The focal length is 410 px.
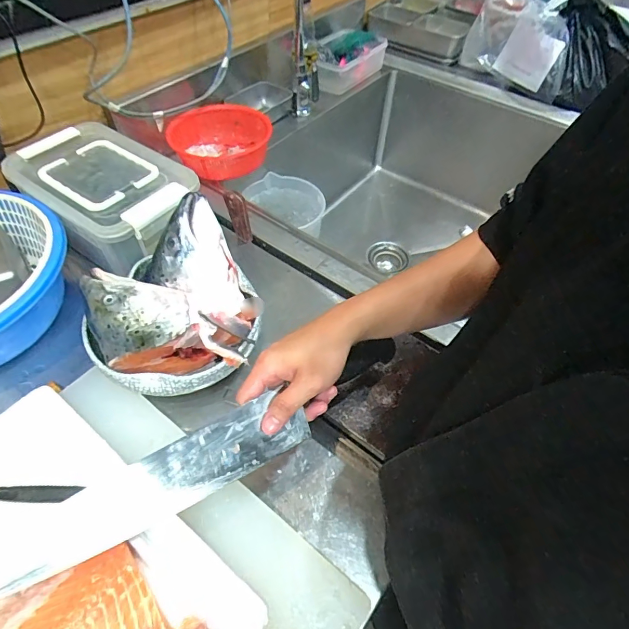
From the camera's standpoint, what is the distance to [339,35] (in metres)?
1.084

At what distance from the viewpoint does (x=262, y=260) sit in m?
0.660

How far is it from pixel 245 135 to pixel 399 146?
56.3 centimetres

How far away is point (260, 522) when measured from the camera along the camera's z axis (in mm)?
402

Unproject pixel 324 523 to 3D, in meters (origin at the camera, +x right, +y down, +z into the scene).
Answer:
(0.011, 0.217, 0.427)

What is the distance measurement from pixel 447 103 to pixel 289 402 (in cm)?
107.8

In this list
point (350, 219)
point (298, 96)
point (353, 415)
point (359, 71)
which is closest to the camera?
point (353, 415)

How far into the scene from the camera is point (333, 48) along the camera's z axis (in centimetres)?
102.8

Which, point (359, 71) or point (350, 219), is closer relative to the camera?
point (359, 71)

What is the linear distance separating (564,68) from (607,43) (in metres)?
0.092

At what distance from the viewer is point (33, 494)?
37.2cm

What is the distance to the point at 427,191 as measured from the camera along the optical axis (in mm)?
1229

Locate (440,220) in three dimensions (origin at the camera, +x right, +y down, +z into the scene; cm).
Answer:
(36.9, -27.7, 120.4)

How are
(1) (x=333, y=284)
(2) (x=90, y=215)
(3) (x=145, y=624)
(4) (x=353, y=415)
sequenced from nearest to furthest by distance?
(3) (x=145, y=624)
(4) (x=353, y=415)
(2) (x=90, y=215)
(1) (x=333, y=284)

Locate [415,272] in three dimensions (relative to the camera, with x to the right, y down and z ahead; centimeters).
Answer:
(10.0, -4.2, 40.6)

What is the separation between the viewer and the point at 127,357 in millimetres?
442

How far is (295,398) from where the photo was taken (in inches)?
14.55

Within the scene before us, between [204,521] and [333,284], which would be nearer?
[204,521]

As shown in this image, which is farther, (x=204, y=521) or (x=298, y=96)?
(x=298, y=96)

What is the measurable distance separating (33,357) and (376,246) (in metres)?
0.843

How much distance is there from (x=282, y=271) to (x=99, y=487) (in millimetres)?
386

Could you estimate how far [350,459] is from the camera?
1.520ft

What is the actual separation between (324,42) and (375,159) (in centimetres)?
38.9
